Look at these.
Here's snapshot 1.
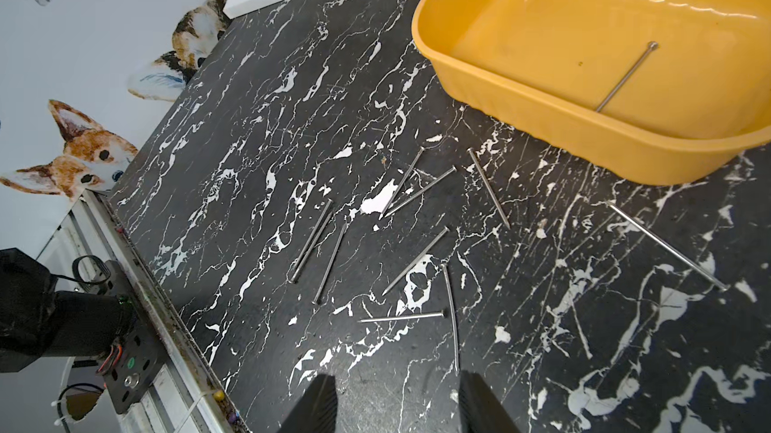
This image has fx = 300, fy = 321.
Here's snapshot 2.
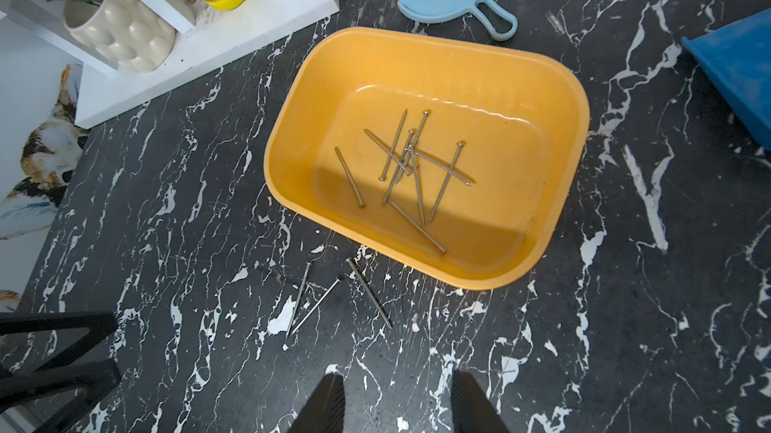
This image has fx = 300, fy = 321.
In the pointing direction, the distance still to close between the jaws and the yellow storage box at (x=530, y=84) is 190 mm.
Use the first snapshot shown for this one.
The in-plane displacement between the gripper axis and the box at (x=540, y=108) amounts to 90 mm right and 59 mm up.
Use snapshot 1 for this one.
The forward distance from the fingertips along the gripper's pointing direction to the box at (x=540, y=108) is 142 mm.
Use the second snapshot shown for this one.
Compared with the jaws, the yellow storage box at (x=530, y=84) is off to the right.
